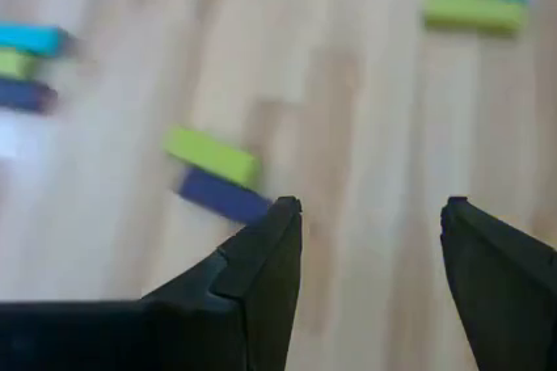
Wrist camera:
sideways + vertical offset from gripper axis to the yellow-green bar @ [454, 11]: right: 8 centimetres, then up: 4 centimetres
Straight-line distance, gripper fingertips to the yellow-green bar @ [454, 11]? approx. 27 centimetres
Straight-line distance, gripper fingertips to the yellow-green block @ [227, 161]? approx. 23 centimetres
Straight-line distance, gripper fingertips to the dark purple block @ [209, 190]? approx. 24 centimetres
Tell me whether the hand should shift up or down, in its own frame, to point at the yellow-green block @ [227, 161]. down
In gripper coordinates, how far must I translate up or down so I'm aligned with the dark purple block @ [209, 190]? down: 9 centimetres
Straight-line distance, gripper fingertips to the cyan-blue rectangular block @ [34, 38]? approx. 40 centimetres
